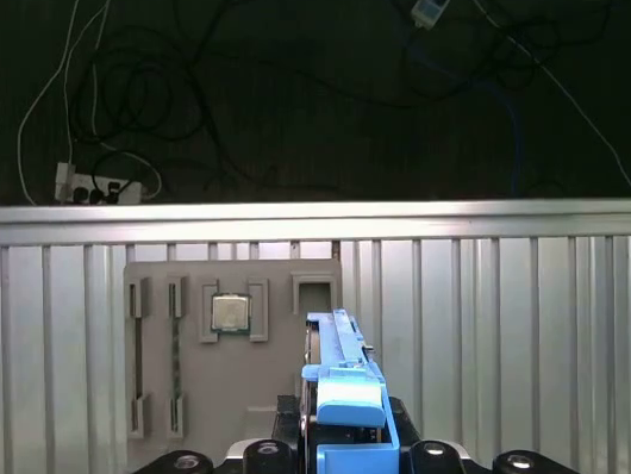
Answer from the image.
[request] Find the distance between the ribbed metal table at (x=529, y=338) and the camera. Round it. Say it as you would aloud.
[reply] forty-seven centimetres
[request] What's the distance from my viewpoint to the spot at pixel (x=493, y=425)? Round it. Say it as you would aloud.
[reply] forty-seven centimetres
[request] Point to a grey fixture tray.
[reply] (x=233, y=361)
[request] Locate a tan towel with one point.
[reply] not found
[request] distance from camera to the spot at pixel (x=291, y=158)? Round it. Say it as you would aloud.
[reply] one hundred thirty centimetres
